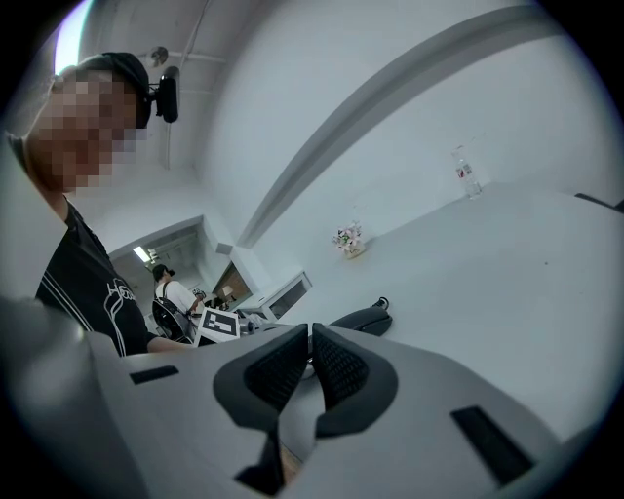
Question: I want to know how far the spot at pixel <207, 260> is from the camera. Measure in cm. Number only.
Answer: 339.6

Question: From the camera's point of view, which is nearer: the spot at pixel <204, 239> or the spot at pixel <205, 341>?
Answer: spot at pixel <205, 341>

Question: The spot at pixel <313, 189> from the spot at pixel <205, 173>, distance in cm? Number only.
Answer: 167.7

Question: Identify the one closer to the camera: the spot at pixel <205, 173> or the spot at pixel <258, 158>.
Answer: spot at pixel <258, 158>

Question: Estimate the true distance between the spot at pixel <204, 239> and the spot at pixel <205, 341>. Measure in cm. Number only.
Answer: 355.9

